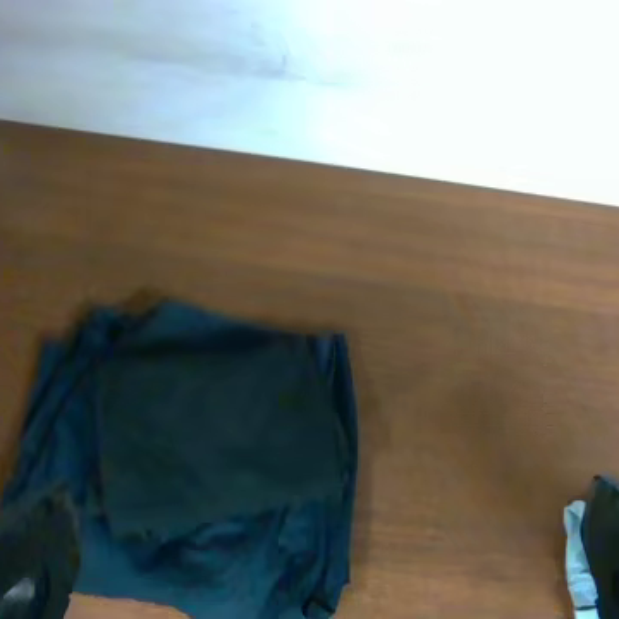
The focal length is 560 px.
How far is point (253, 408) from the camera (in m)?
0.460
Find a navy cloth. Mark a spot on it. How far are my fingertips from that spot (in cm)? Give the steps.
Where the fingertips would meet: pixel (330, 508), depth: about 9.5 cm
Navy cloth: pixel (224, 551), depth: about 43.2 cm
Forward = object depth - fingertip depth = 43.2 - 9.5 = 33.7 cm
Right of the fingertips: about -8.5 cm
Down from the fingertips: about 15.3 cm
Distance = sqrt(forward^2 + right^2 + down^2) = sqrt(33.7^2 + (-8.5)^2 + 15.3^2) = 38.0 cm
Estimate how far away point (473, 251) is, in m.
0.617
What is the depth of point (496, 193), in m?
0.655
